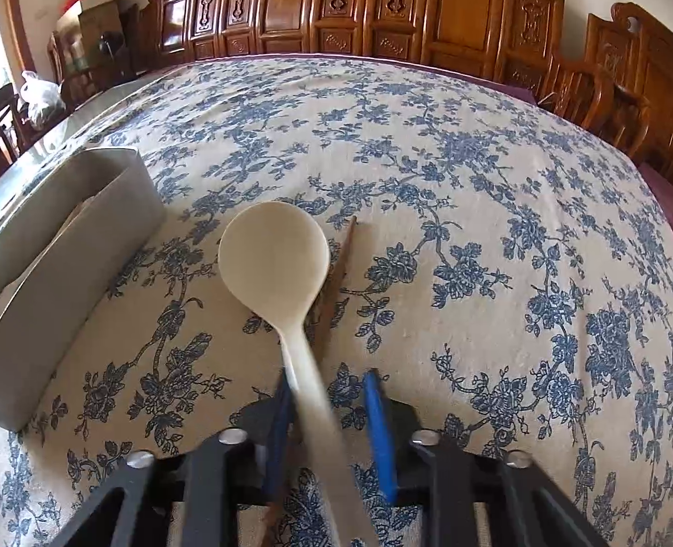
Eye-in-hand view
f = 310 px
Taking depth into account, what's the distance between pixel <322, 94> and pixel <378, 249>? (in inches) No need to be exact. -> The distance is about 11in.
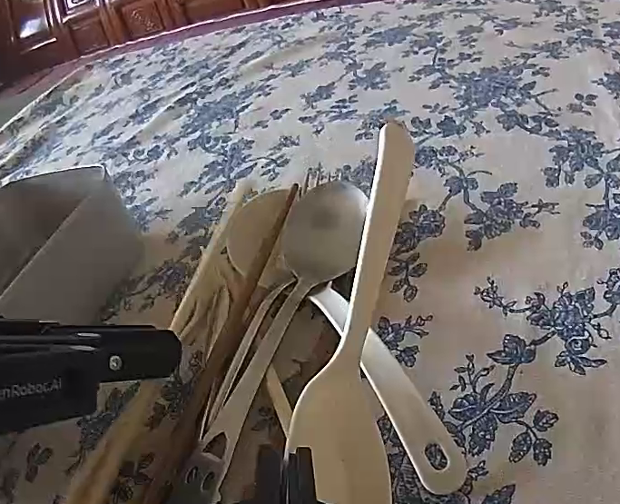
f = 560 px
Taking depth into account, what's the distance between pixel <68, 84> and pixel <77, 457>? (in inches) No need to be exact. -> The distance is about 28in.
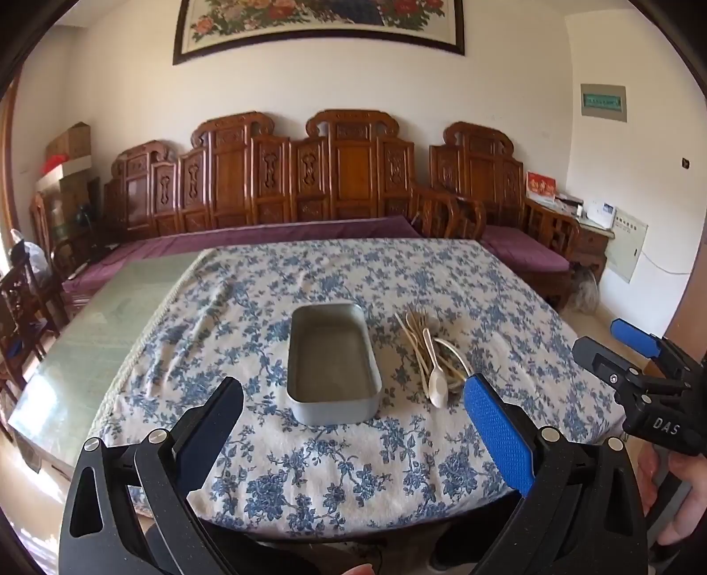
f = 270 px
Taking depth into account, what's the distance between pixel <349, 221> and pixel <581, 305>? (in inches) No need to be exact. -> The distance is about 66in.
